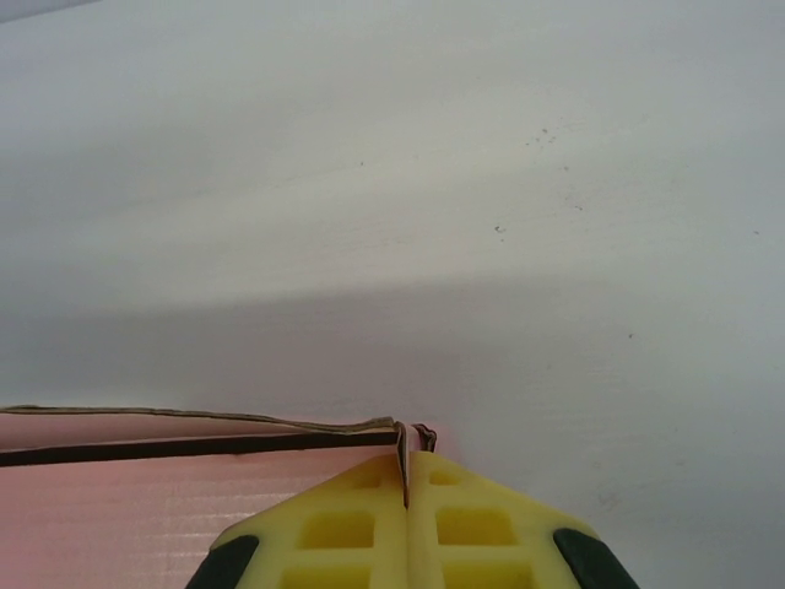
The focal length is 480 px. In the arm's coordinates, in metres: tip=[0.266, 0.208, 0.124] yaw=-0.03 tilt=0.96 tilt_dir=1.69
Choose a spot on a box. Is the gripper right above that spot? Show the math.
Box: pixel (147, 503)
Spot straight below the gripper: (458, 514)
Offset right in the image ≈ -0.140 m
Offset up in the image ≈ 0.006 m
Image right, in the arm's axes = (cos(yaw), sin(yaw)) = (cos(-0.03), sin(-0.03)) = (1.000, -0.030)
Image up, in the arm's axes = (-sin(yaw), cos(yaw)) = (0.030, 1.000)
Move = offset right · image right + offset up · image up = -0.140 · (1.000, -0.030) + 0.006 · (0.030, 1.000) = (-0.140, 0.010) m
Target = tip + move = (0.266, 0.208) + (-0.140, 0.010) = (0.126, 0.218) m
Distance to move = √((-0.140)² + 0.010²) = 0.140 m
Lined up (within 0.02 m)? 0.140 ≥ 0.02, so no
